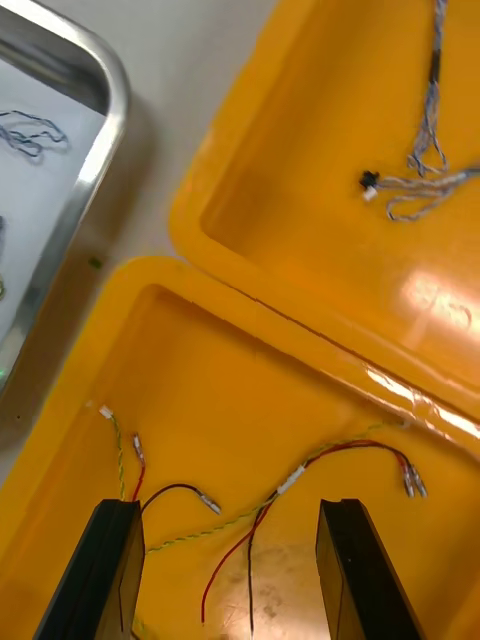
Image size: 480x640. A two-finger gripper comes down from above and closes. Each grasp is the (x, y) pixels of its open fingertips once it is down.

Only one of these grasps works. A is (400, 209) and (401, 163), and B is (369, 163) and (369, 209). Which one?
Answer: B

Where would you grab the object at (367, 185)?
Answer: [[366, 157], [370, 215]]

